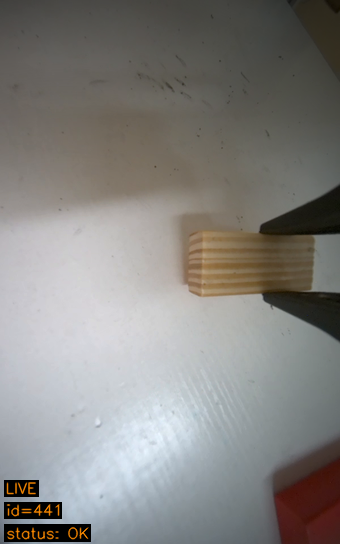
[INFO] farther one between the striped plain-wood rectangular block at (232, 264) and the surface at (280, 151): the surface at (280, 151)
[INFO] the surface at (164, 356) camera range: 97 millimeters
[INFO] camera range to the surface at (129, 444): 81 millimeters
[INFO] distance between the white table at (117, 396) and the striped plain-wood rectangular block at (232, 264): 77 millimeters
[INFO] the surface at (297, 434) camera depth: 112 millimeters
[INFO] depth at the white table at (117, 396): 84 millimeters
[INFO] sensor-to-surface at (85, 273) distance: 94 millimeters
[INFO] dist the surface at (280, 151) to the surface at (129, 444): 267 millimeters
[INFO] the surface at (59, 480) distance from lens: 70 millimeters
